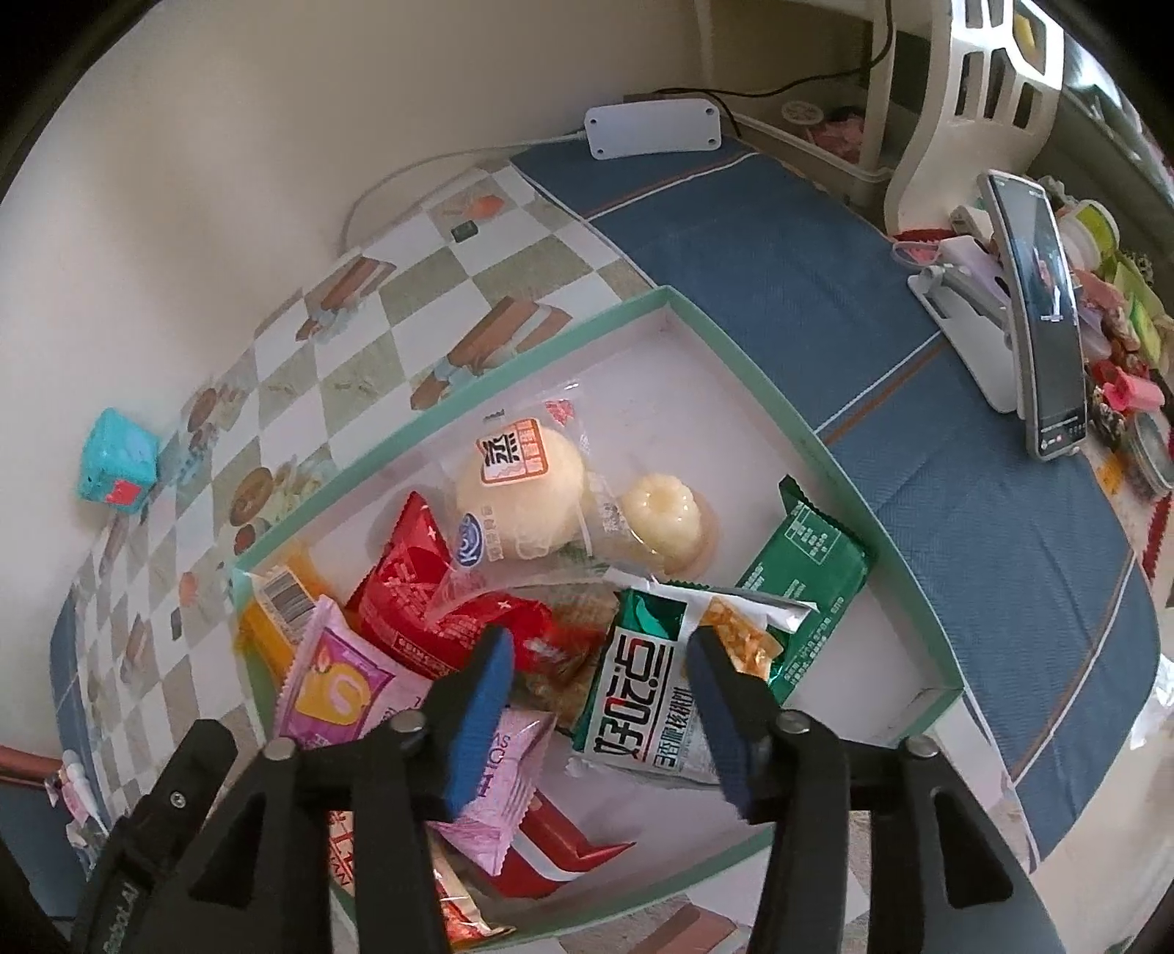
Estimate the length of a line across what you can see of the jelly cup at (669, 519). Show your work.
Real span ≈ 2.7 cm
Endpoints: (639, 542), (697, 498)
Span in pixels = √((697 − 639)² + (542 − 498)²) = 73 px
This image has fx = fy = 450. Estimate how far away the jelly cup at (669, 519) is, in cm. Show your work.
Depth = focal length × real span / span in pixels = 450 × 2.7 / 73 = 16.6 cm
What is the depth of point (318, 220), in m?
0.29
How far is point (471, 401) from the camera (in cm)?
21.0
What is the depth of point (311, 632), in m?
0.15
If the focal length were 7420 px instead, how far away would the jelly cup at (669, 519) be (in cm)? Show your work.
Depth = focal length × real span / span in pixels = 7420 × 2.7 / 73 = 274.4 cm
